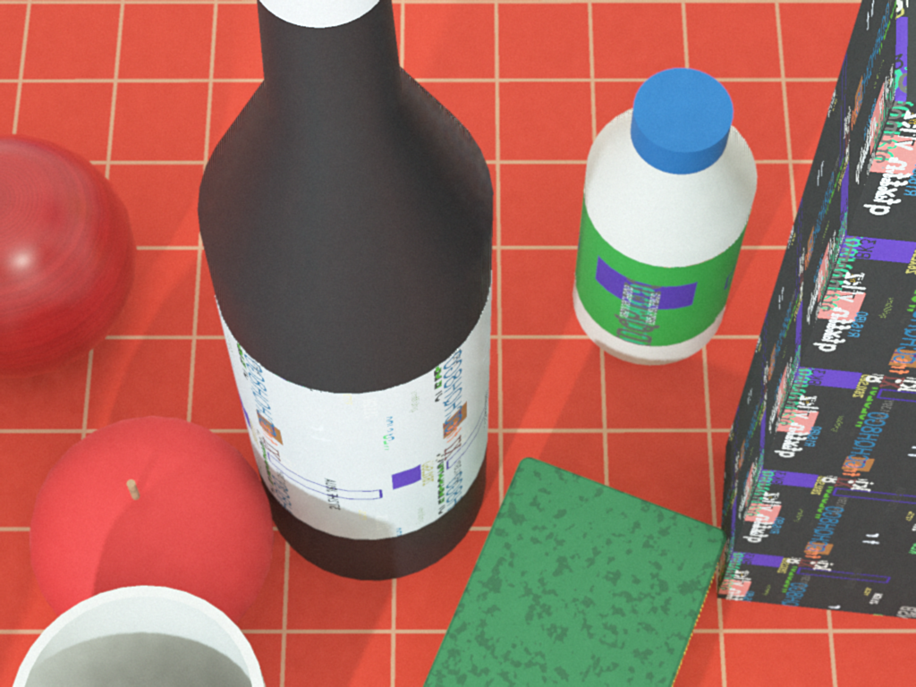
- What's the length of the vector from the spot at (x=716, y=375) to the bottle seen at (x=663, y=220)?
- ~9.8 centimetres
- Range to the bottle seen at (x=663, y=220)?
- Maybe 61.0 centimetres.
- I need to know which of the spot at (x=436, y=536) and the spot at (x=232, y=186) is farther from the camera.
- The spot at (x=436, y=536) is more distant.
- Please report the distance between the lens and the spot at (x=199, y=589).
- Looks like 59.6 centimetres.
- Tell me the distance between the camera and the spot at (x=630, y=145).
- Somewhere near 60.7 centimetres.
